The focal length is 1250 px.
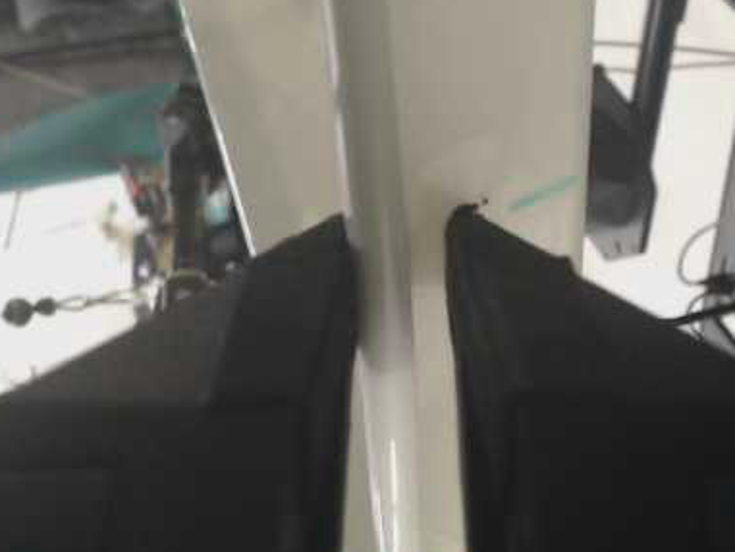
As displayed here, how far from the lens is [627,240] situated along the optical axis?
48.79 inches

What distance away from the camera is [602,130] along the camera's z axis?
3.728 ft

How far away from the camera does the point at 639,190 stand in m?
1.173

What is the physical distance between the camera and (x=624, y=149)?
114.6cm
